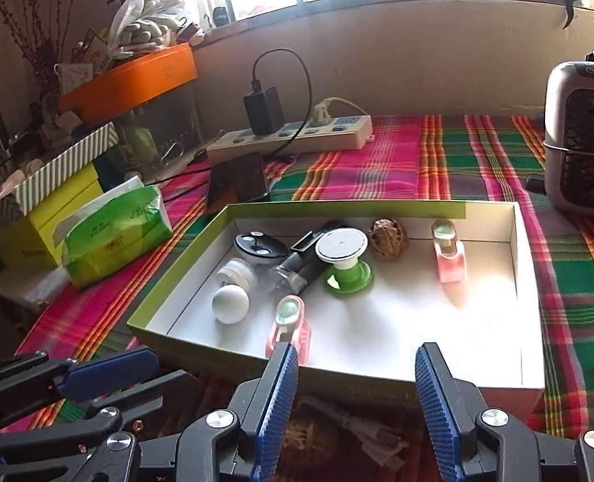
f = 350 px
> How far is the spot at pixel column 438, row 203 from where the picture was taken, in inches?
9.1
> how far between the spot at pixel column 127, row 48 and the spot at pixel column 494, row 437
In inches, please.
25.2
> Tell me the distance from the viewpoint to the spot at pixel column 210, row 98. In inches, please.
25.9
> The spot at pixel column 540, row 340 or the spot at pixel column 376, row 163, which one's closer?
spot at pixel column 540, row 340
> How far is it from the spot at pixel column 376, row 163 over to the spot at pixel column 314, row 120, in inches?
5.4
